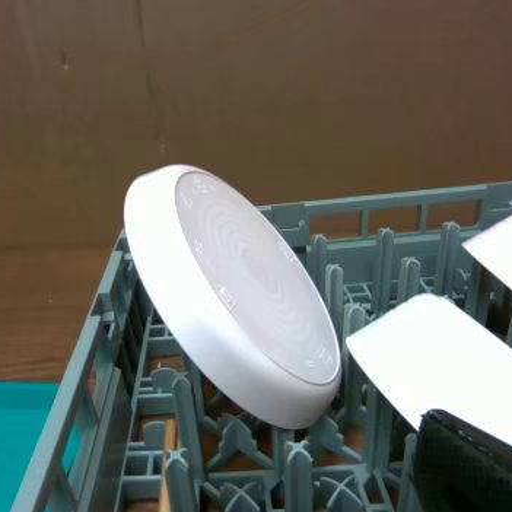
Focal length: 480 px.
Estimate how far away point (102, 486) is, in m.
0.251
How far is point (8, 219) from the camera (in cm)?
67.4
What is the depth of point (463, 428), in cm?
8.2
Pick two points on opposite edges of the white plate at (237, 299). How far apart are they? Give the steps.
True size ≈ 16.3 cm
Edge pixels: (152, 172), (316, 417)
Size in pixels = √((316 − 152)² + (417 − 172)²) = 295 px
